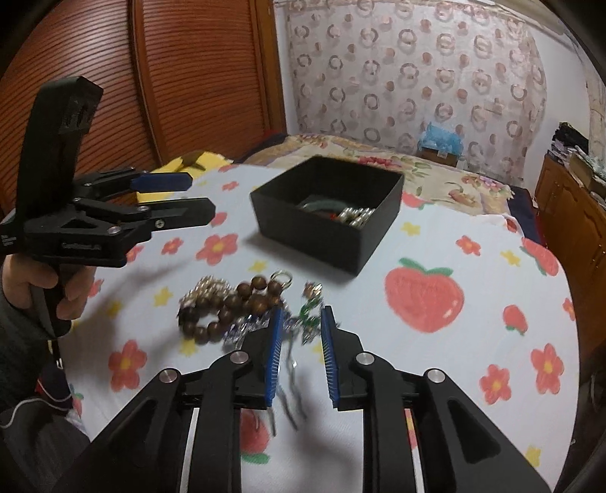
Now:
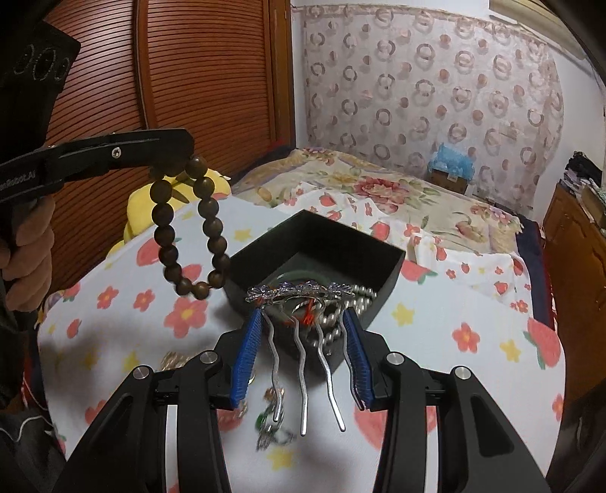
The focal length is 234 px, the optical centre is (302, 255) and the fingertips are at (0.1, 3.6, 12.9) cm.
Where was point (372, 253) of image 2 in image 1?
[378, 183]
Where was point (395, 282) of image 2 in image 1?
[399, 205]
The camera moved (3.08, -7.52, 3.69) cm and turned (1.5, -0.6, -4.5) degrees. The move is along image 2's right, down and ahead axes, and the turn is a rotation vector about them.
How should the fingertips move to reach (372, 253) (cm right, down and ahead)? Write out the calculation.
In image 1: (378, 183)
Lens distortion: too large to triangulate
Depth by eye: about 22.9 cm
Right of the camera: about 7.1 cm
Down from the camera: about -0.2 cm
From the fingertips = (right, down, depth) - fingertips = (7.1, -0.2, 22.9) - (0.1, 3.6, 12.9) = (7.0, -3.8, 10.0) cm
Between the fingers? no
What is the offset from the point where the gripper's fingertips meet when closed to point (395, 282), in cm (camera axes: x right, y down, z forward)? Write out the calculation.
In image 1: (399, 205)
Lens distortion: too large to triangulate
Depth by eye: about 22.6 cm
Right of the camera: about 9.5 cm
Down from the camera: about 2.7 cm
From the fingertips = (right, down, depth) - fingertips = (9.5, 2.7, 22.6) - (0.1, 3.6, 12.9) = (9.4, -0.9, 9.7) cm
Between the fingers? no
